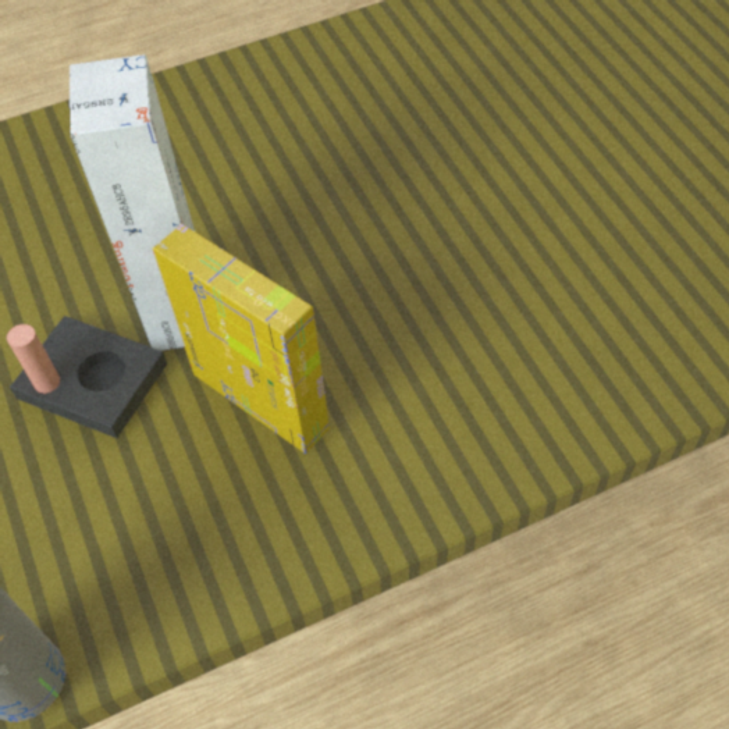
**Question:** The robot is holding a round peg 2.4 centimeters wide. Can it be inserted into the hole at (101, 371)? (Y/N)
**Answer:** Y

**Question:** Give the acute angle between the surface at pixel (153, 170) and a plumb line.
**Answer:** approximately 0 degrees

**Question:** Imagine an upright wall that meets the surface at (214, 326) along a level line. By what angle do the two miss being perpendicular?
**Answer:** approximately 90 degrees

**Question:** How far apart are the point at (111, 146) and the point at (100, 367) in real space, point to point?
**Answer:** approximately 21.4 centimeters

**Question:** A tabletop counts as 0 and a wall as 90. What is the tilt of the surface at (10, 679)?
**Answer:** approximately 90 degrees

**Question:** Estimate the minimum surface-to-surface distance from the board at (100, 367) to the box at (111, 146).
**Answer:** approximately 0.6 centimeters

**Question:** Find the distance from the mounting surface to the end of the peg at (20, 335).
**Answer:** approximately 5.9 centimeters

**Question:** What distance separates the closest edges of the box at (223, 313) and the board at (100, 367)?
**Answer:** approximately 2.4 centimeters

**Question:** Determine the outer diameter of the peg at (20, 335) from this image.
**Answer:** approximately 1.9 centimeters

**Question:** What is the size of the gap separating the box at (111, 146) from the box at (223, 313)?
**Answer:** approximately 1.1 centimeters

